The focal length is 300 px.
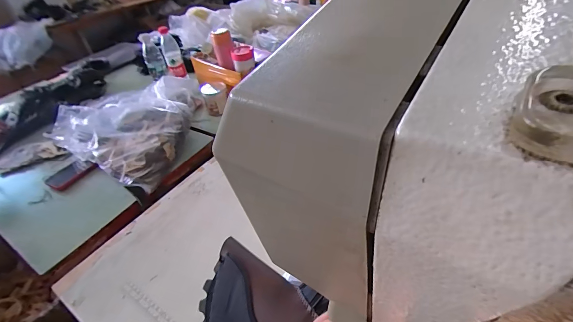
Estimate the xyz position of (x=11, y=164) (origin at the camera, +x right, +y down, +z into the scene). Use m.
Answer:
(-0.848, 0.012, 0.928)

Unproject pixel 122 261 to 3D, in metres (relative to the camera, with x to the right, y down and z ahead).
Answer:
(-0.295, 0.182, 0.542)

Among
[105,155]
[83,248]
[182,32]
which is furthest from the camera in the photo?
[182,32]

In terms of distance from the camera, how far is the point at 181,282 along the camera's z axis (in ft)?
1.661

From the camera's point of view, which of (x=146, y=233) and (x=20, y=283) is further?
(x=20, y=283)

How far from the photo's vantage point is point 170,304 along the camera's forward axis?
479 millimetres

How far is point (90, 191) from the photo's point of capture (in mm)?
904

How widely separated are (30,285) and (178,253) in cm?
70.4

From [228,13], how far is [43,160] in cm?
104.8

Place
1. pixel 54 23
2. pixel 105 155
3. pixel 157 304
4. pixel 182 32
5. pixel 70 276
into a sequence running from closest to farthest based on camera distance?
pixel 157 304 < pixel 70 276 < pixel 105 155 < pixel 182 32 < pixel 54 23

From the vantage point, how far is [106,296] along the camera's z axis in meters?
0.490

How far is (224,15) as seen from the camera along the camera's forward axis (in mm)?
1528

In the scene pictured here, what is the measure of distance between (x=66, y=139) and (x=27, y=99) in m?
0.407

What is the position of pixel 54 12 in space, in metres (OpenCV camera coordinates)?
(-1.612, -1.036, 2.090)

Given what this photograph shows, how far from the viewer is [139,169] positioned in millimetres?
791

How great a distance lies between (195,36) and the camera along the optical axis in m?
1.603

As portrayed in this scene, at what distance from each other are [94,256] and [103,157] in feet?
1.158

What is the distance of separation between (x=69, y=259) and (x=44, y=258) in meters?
0.376

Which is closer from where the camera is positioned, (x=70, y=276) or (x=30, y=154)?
(x=70, y=276)

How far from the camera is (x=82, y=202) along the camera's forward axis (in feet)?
2.976

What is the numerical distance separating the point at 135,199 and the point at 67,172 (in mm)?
318

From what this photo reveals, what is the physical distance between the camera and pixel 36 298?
0.860m

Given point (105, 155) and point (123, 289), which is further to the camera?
point (105, 155)
